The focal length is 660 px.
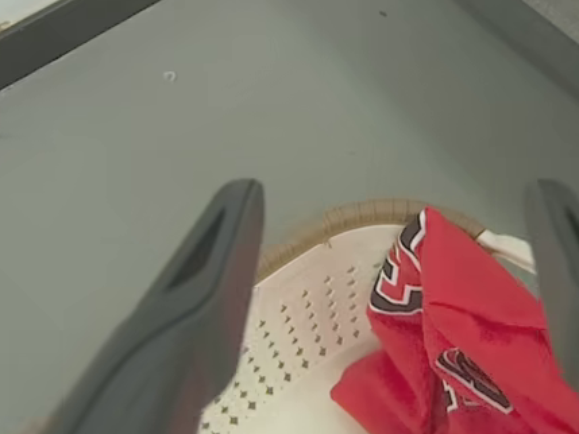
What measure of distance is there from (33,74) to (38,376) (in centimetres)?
21.2

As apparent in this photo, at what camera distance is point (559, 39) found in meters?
0.384

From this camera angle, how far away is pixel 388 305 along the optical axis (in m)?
0.296

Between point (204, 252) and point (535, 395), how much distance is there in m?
0.196

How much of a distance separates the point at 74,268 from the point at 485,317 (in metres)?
0.277

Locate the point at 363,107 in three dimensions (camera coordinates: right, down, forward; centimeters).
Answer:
(5.3, -7.8, 47.0)

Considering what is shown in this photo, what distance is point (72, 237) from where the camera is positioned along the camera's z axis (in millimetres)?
443

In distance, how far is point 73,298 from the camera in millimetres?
428

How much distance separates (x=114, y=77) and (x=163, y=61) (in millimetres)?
36

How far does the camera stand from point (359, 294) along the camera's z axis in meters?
0.327

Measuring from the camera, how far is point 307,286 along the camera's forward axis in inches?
11.94

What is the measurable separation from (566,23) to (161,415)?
347 millimetres

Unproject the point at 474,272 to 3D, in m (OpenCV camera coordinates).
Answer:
(0.070, 0.022, 0.249)

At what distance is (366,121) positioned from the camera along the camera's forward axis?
0.464m

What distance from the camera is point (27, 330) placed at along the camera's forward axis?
42.2 cm

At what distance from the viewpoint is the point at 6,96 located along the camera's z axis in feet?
1.607

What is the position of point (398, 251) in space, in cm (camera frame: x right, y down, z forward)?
(4.6, 1.5, 28.0)

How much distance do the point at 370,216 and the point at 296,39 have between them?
25.9 cm
